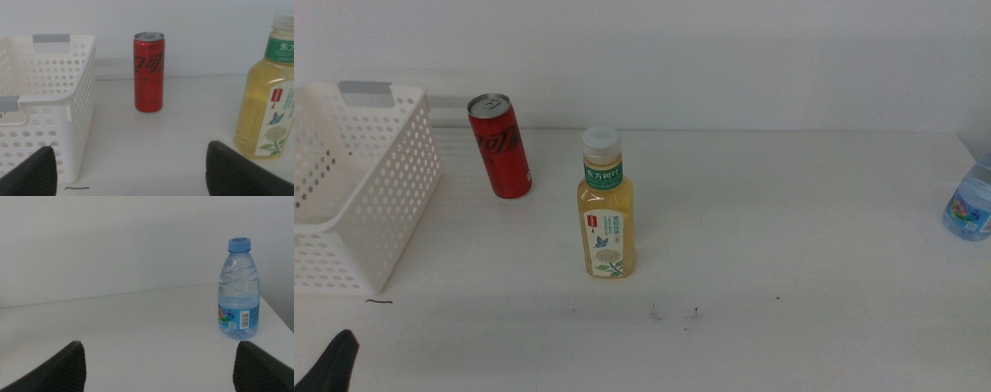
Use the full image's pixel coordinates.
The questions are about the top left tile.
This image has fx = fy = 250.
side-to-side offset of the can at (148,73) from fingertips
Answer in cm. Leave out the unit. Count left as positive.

-4

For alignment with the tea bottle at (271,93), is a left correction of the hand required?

no

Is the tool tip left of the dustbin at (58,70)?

no

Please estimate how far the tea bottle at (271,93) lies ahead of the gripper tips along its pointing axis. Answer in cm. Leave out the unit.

19

